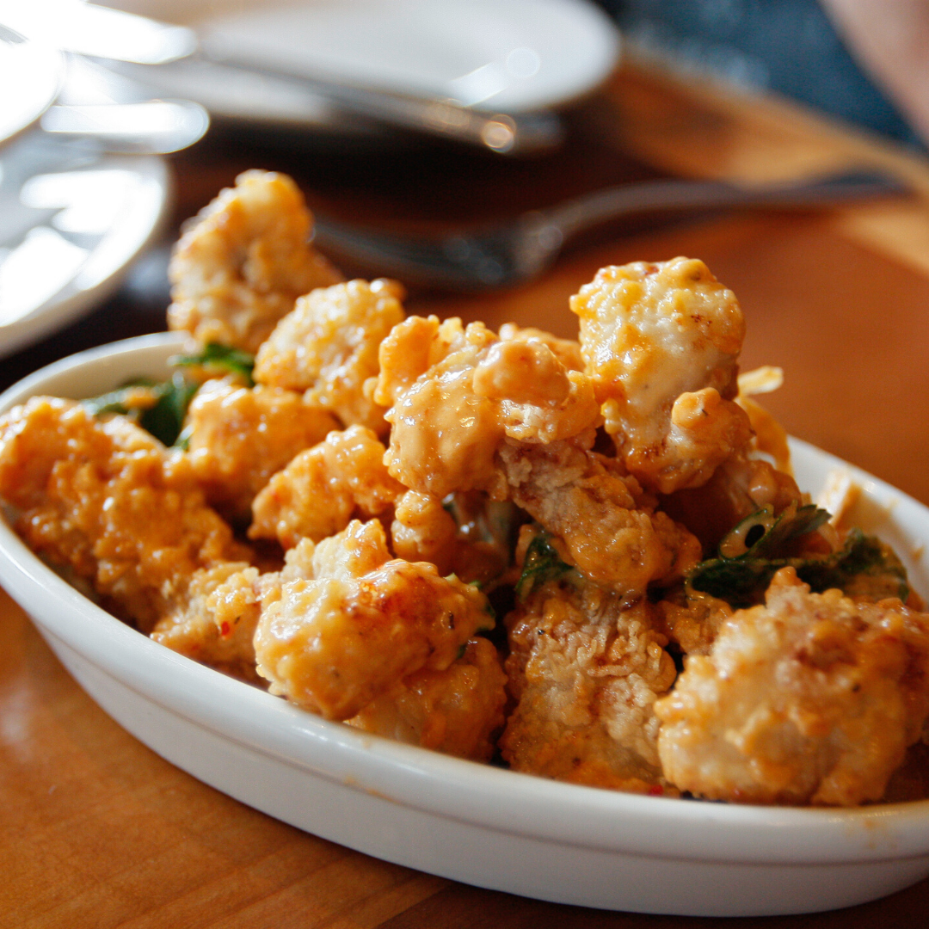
Quick one: depth of the fried basil leaf seen at (813,570) (millimeters)? Number only.
266

How far does the camera sit from the battered chicken nugget seen at (585,687) (millimeters)? Number only.
246

Estimate the camera's range to the silver fork. Use millimeters. Number only.
501

